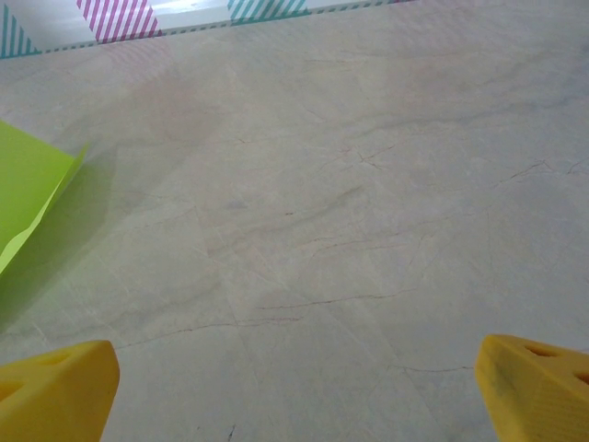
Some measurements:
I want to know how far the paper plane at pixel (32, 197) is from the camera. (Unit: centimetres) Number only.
23.4

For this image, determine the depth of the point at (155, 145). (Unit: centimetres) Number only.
26.5

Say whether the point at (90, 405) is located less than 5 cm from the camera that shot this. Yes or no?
No

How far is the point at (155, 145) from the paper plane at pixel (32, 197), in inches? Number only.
3.4

